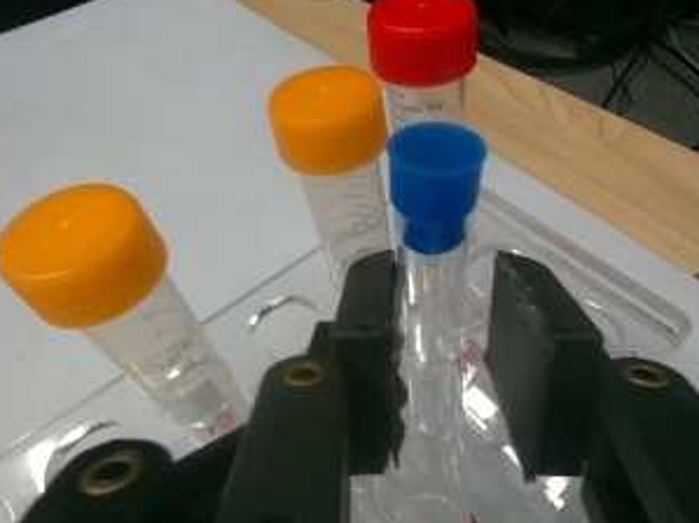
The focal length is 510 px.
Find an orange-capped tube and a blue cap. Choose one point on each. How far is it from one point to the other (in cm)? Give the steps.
Orange-capped tube: at (80, 246), depth ≈ 7.0 cm
Blue cap: at (438, 150), depth ≈ 6.9 cm
Offset across the image ≈ 5.1 cm
Depth offset = 7.0 - 6.9 = 0.1 cm
Distance = sqrt(offset across the image^2 + depth offset^2) = sqrt(5.1^2 + 0.1^2) = 5.1 cm
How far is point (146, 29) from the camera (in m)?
0.41
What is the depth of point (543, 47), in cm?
142.0
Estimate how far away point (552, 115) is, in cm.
31.2
